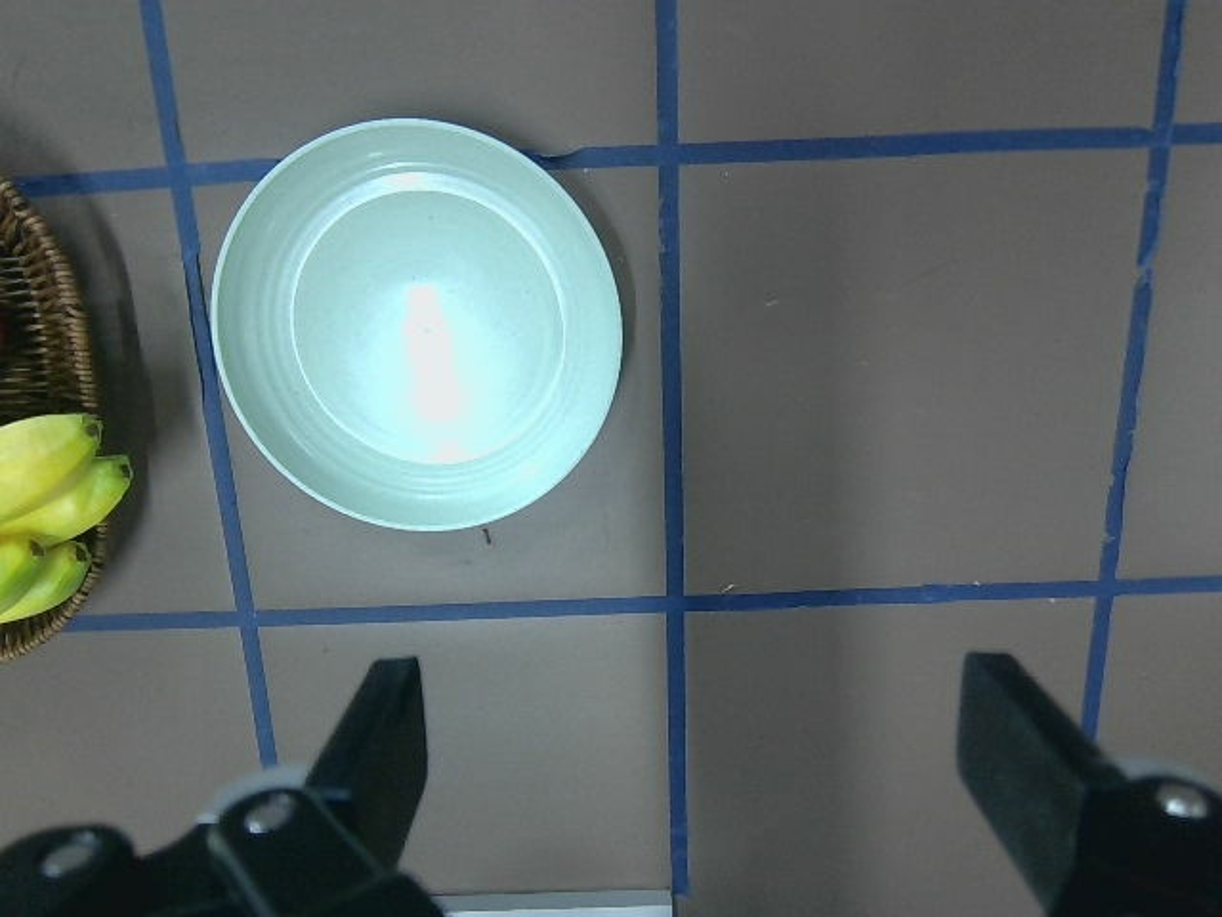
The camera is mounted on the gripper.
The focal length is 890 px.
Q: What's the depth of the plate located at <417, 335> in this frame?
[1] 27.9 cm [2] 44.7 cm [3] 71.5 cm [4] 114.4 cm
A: [2]
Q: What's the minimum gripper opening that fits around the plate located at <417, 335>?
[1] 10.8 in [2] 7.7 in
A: [2]
